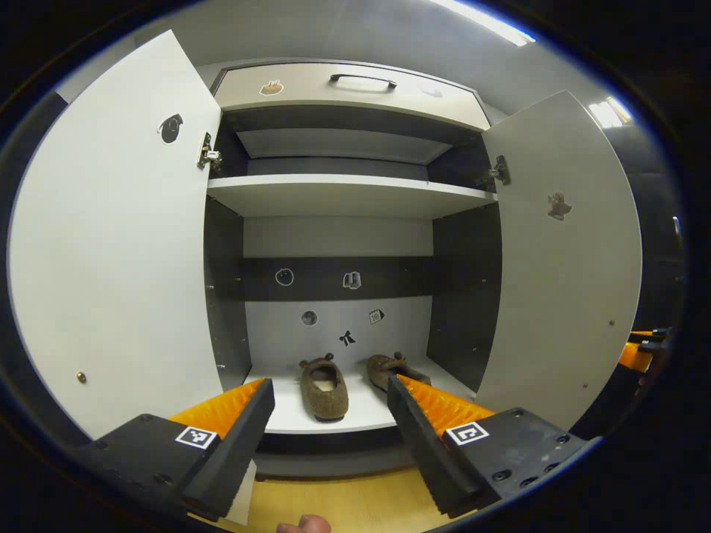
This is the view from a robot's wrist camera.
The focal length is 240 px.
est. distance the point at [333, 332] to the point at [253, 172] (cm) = 52
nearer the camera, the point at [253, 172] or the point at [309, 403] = point at [309, 403]
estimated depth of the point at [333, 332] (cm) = 59
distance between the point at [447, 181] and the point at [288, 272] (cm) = 48
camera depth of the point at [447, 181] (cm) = 53
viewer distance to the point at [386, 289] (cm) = 62
